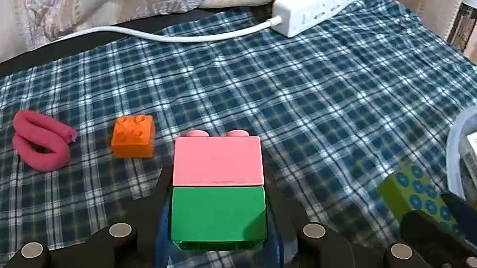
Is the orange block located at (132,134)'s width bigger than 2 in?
no
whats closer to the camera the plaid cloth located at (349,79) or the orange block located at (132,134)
the orange block
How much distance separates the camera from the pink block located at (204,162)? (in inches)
around 4.0 in
